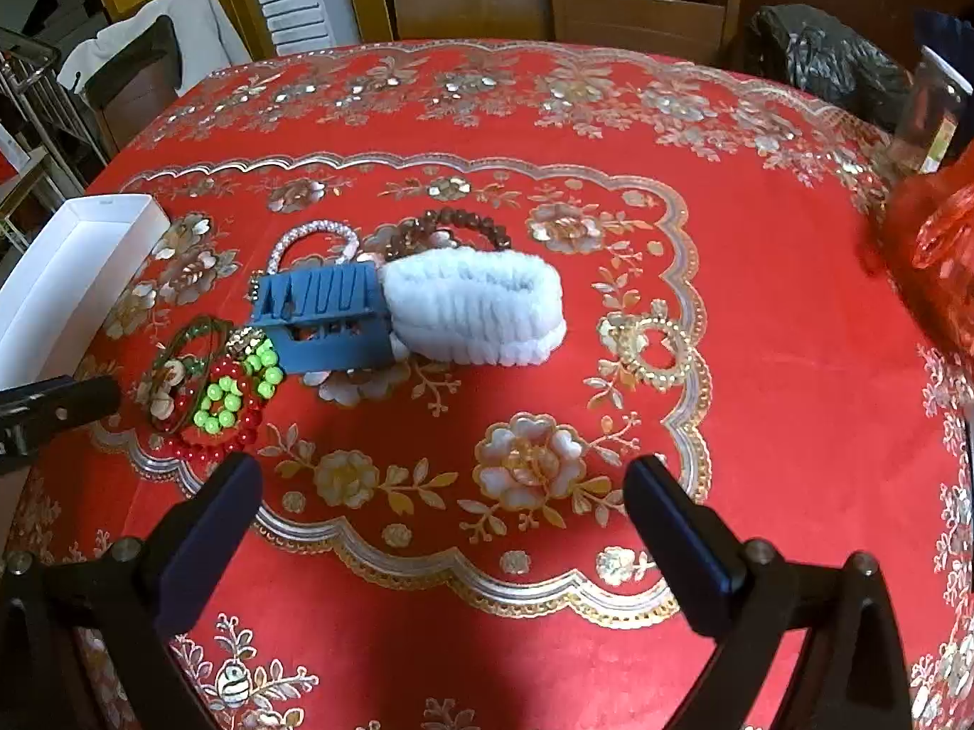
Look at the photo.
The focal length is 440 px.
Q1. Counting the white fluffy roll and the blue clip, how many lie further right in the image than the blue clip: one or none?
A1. one

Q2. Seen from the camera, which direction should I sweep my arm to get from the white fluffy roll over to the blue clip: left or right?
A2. left

